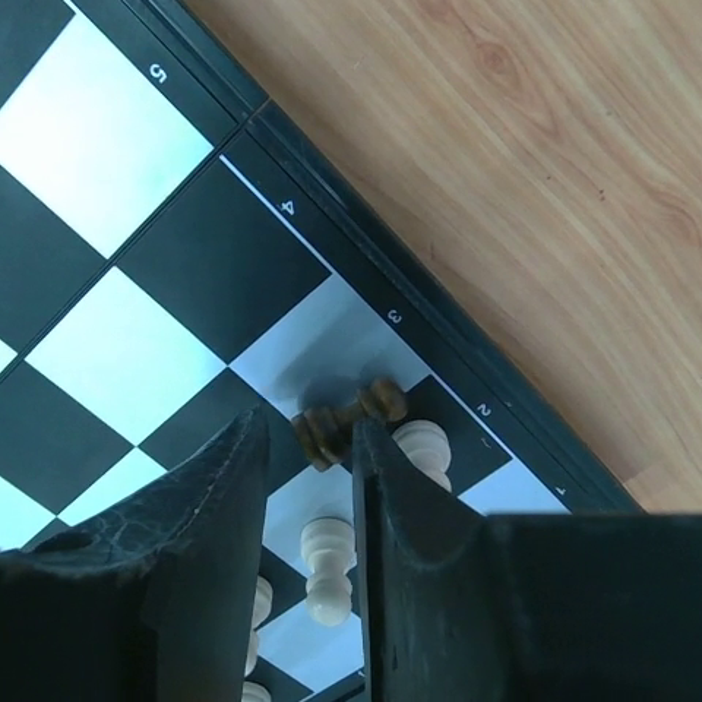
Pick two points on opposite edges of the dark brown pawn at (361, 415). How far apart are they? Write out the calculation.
Physical span ≈ 2.9 cm
Endpoints: (303, 445), (403, 395)
Span in pixels = √((403 - 303)² + (445 - 395)²) = 112 px
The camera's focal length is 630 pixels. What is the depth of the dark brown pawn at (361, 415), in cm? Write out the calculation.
Distance from the camera = focal length × physical span / span in pixels = 630 × 2.9 / 112 = 16.3 cm
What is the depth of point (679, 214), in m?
0.158
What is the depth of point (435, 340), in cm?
15.1
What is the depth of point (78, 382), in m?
0.157
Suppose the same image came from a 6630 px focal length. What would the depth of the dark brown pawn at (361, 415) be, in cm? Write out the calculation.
Distance from the camera = focal length × physical span / span in pixels = 6630 × 2.9 / 112 = 171.7 cm
